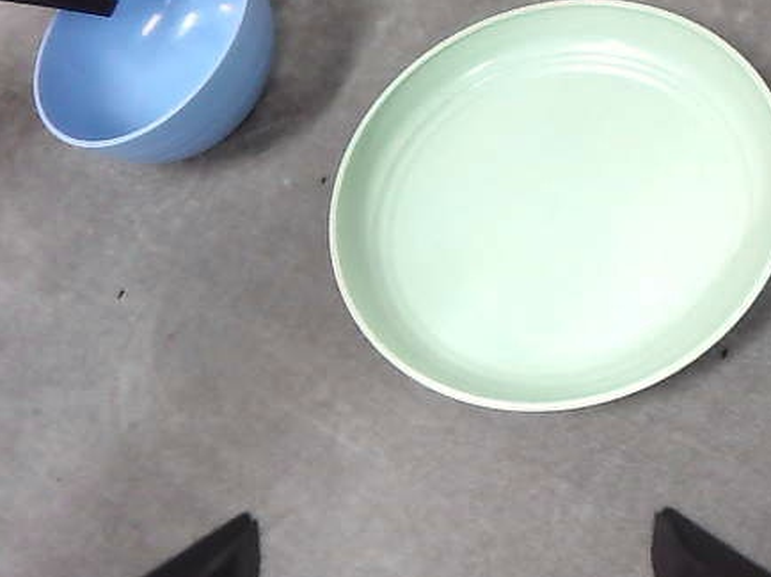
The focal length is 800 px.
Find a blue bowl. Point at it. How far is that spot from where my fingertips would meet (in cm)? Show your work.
Where the fingertips would meet: pixel (461, 537), depth ≈ 12.3 cm
Blue bowl: pixel (150, 82), depth ≈ 45.2 cm
Ahead = object depth - fingertip depth = 45.2 - 12.3 = 32.9 cm
Right of the fingertips ≈ -17.2 cm
Down from the fingertips ≈ -17.8 cm
Distance = sqrt(ahead^2 + right^2 + down^2) = sqrt(32.9^2 + (-17.2)^2 + (-17.8)^2) = 41.2 cm
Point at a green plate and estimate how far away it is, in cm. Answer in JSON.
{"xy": [560, 206], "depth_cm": 36.5}
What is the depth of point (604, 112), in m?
0.374
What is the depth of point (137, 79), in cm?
45.0
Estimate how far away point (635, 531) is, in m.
0.312
